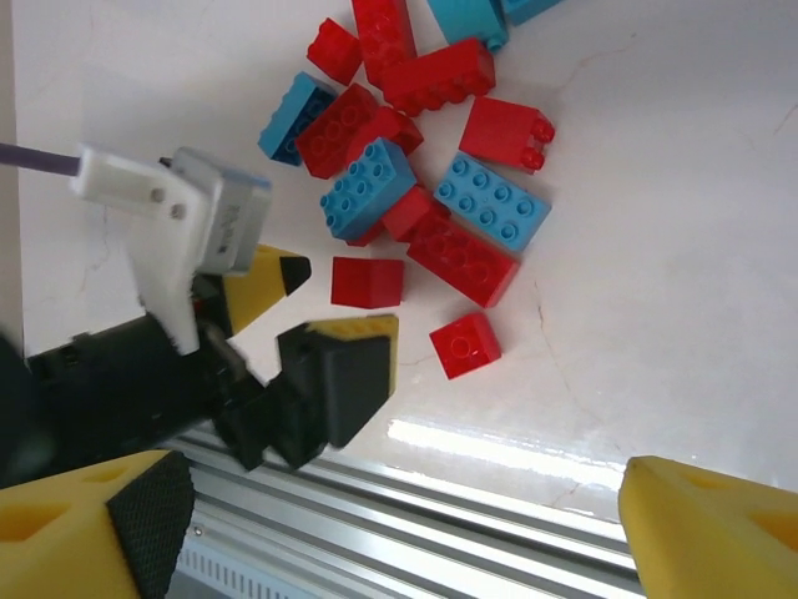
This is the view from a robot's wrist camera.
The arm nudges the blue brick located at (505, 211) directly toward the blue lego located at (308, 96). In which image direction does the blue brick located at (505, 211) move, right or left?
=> left
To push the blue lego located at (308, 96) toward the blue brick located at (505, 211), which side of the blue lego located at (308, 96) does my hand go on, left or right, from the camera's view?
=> left
